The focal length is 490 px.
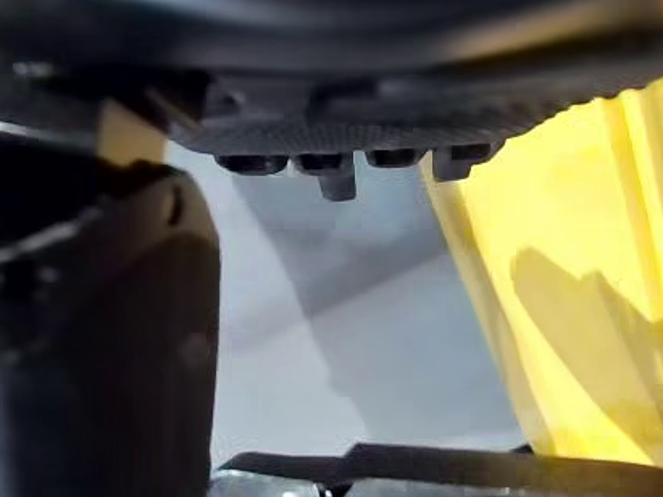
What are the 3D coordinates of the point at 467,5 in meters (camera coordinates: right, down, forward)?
(0.013, -0.024, 0.049)

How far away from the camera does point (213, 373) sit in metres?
0.070

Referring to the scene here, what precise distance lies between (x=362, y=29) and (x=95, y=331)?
40 millimetres

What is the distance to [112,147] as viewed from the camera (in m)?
0.053

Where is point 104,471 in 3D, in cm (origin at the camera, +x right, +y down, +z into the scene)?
(-2.3, 2.2, 4.8)

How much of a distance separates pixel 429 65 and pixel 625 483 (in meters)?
0.104

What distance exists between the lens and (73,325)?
0.043 m

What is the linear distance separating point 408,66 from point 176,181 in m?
0.030

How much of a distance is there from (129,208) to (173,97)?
0.017 meters

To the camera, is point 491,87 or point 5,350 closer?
point 5,350

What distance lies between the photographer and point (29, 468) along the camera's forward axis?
0.042 metres

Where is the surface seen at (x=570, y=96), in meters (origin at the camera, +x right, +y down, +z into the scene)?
(0.030, -0.019, 0.062)

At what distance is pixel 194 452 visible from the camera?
6.3cm

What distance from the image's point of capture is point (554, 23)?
5.2cm

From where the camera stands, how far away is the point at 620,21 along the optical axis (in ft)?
0.174

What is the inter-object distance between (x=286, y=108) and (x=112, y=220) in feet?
0.091

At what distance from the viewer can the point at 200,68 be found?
0.178 ft

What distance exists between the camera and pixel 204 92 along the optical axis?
0.193 ft
